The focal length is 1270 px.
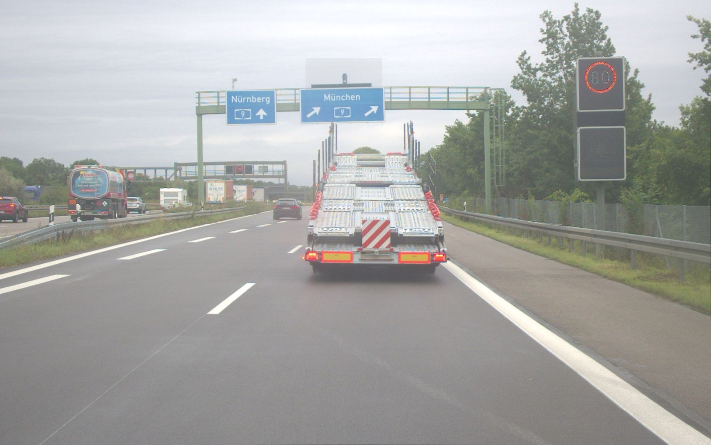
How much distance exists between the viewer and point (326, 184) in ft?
93.3

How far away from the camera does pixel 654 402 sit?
9739 mm

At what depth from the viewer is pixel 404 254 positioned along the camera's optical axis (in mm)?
21968

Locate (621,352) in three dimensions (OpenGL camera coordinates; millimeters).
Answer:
(2732, -1363, -12917)

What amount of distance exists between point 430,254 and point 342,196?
214 inches

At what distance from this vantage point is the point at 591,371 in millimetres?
11368

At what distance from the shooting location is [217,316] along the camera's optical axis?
53.1 ft

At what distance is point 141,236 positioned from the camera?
44.1 meters

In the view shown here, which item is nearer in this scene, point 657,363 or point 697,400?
point 697,400

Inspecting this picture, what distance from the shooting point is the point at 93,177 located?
76232 millimetres

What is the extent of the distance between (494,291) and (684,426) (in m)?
12.3

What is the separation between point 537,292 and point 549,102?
46.0 metres

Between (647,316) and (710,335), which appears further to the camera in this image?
(647,316)

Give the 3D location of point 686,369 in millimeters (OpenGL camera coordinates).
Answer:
(3078, -1385, -11710)

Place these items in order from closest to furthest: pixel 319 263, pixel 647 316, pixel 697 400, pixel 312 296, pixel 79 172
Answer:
1. pixel 697 400
2. pixel 647 316
3. pixel 312 296
4. pixel 319 263
5. pixel 79 172

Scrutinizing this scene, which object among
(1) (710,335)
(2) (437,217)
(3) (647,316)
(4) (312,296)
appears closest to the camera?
(1) (710,335)

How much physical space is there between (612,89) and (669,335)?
23887 millimetres

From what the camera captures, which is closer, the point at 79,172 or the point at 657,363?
the point at 657,363

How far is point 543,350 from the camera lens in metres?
12.8

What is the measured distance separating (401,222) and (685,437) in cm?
1353

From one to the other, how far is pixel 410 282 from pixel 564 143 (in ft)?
147

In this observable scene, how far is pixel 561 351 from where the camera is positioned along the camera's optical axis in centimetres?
1291

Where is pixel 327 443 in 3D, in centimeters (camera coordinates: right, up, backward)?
(-16, -141, -799)
